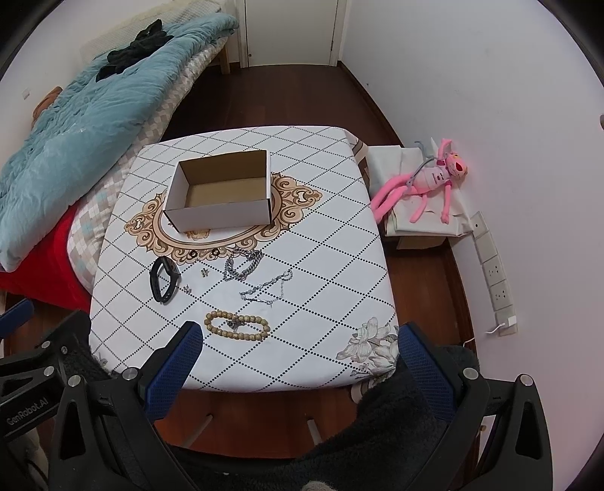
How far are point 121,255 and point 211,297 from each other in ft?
0.741

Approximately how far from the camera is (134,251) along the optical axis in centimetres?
36.9

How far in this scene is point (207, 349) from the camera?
12.31 inches

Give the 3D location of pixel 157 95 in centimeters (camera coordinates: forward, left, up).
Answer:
(50.5, 45.9, 51.8)

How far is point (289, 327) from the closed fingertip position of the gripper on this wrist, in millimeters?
219

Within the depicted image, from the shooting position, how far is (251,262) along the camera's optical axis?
1.233ft

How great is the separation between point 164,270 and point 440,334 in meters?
0.934

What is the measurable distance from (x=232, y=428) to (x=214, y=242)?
64.9 cm

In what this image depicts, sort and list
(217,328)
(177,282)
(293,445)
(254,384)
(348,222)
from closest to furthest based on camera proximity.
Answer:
(254,384)
(217,328)
(177,282)
(348,222)
(293,445)

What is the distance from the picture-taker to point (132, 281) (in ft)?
1.131

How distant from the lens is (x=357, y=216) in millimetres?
424

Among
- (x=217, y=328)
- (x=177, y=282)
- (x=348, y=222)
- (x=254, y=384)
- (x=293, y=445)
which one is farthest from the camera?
(x=293, y=445)

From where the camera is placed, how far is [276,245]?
0.390 meters

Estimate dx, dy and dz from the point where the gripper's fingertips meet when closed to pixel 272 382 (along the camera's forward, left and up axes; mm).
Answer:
(172, 41, -144)

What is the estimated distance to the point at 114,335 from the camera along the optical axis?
0.300 m

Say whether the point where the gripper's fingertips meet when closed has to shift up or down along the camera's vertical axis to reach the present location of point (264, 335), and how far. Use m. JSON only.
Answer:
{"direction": "down", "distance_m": 0.078}

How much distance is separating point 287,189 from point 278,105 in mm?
1253

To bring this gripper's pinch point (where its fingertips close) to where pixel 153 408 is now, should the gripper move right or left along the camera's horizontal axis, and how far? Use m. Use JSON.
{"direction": "left", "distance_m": 0.052}

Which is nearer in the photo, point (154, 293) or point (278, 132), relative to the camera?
point (154, 293)

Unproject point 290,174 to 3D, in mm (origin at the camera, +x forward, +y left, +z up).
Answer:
(459, 19, 170)

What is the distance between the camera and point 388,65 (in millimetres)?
966

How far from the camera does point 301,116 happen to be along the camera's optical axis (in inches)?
49.96

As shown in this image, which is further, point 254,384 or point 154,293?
point 154,293

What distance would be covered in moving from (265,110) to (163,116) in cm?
86.4

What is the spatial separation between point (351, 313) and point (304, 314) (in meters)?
0.073

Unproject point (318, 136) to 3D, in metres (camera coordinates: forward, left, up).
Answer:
(0.519, -0.045, 0.297)
